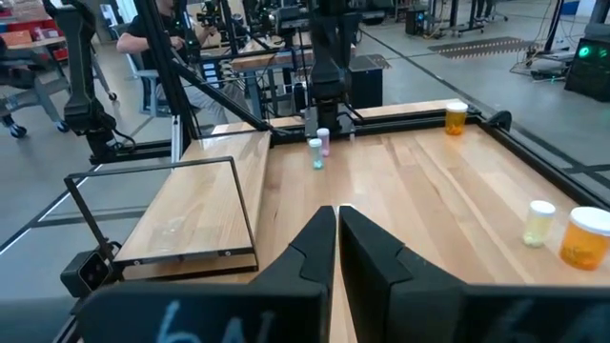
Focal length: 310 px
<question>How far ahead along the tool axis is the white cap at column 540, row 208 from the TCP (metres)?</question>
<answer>Something like 0.256 metres.</answer>
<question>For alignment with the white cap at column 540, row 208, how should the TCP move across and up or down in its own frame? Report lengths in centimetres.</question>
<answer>It's 29.5 centimetres to the right and 12.9 centimetres down.</answer>
